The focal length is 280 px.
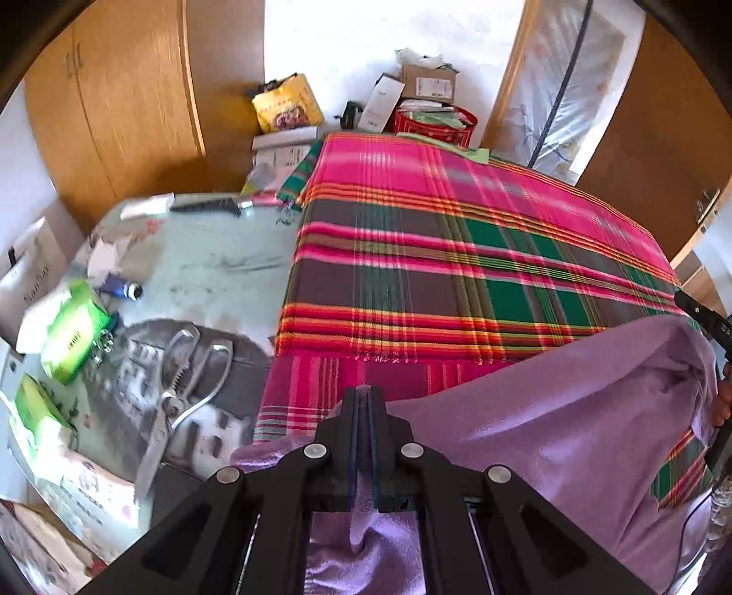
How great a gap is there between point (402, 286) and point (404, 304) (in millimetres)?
14

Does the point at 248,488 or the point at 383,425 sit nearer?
the point at 248,488

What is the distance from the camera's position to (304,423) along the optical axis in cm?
13.9

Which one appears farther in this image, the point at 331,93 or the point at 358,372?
the point at 331,93

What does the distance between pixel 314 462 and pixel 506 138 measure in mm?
1687

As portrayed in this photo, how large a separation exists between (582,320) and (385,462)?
0.750ft

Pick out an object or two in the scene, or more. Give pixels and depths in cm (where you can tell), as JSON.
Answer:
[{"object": "glass-topped table", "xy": [206, 256]}, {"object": "yellow bag", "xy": [286, 103], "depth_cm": 75.3}, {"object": "purple garment", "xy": [549, 435], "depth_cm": 11.5}, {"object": "small dark bottle", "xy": [124, 289], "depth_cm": 28.4}, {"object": "red bin", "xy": [435, 124], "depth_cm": 73.2}]

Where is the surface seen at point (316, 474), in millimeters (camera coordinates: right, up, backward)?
(-13, -43, -69)

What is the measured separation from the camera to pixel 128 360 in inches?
10.02

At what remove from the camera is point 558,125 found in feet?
3.204

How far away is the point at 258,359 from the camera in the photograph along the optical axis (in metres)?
0.279

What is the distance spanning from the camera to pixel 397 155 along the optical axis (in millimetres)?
288

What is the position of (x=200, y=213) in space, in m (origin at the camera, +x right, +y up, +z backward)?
(-0.274, 0.181, -0.389)

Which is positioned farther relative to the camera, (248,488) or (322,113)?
(322,113)

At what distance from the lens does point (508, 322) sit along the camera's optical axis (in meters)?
0.183

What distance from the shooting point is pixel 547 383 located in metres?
0.127

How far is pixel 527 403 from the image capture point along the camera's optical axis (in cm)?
11.9
